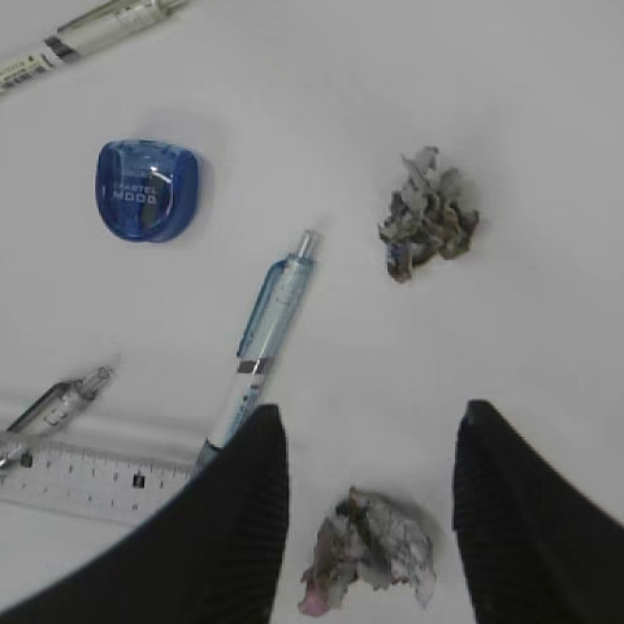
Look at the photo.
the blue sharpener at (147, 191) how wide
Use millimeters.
It measures about 39 mm.
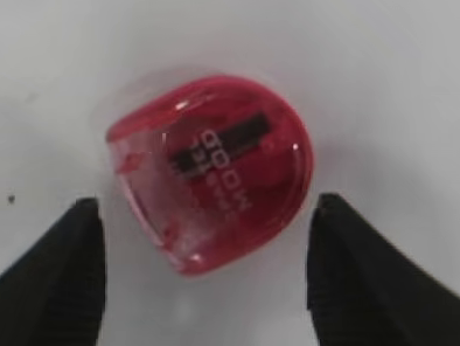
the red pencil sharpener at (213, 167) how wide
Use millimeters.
It measures about 41 mm.
